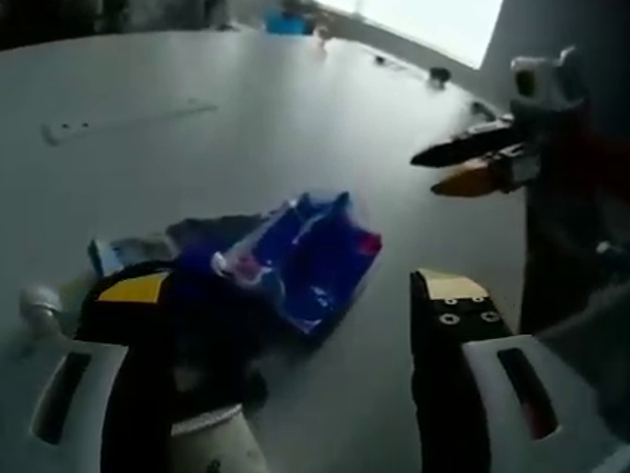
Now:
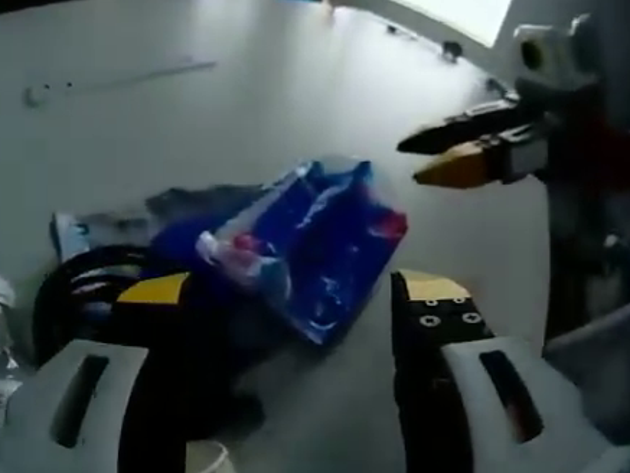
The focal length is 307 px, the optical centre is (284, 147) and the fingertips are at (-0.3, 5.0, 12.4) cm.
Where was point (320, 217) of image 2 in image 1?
[307, 238]
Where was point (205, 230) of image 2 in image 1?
[217, 251]
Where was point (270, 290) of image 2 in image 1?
[269, 295]
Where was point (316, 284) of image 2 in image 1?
[307, 291]
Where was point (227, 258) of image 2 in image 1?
[235, 271]
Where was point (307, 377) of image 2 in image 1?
[302, 366]
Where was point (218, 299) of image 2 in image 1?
[229, 302]
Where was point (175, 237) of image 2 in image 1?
[193, 256]
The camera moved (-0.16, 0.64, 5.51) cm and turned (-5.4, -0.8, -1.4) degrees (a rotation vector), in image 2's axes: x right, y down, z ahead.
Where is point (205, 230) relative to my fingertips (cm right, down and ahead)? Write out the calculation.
Same point in image 1: (217, 251)
Lens distortion: too large to triangulate
Depth: about 20.3 cm
Right of the camera: about -5.5 cm
Down from the camera: about 5.7 cm
Offset = (right, down, depth) - fingertips = (-5.5, 5.7, 20.3) - (-0.3, 5.0, 12.4) = (-5.2, 0.7, 7.9) cm
Between the fingers? no
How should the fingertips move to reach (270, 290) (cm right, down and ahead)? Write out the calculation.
Same point in image 1: (269, 295)
Lens distortion: too large to triangulate
Depth: about 15.3 cm
Right of the camera: about -0.8 cm
Down from the camera: about 7.7 cm
Offset = (right, down, depth) - fingertips = (-0.8, 7.7, 15.3) - (-0.3, 5.0, 12.4) = (-0.5, 2.7, 2.9) cm
Between the fingers? no
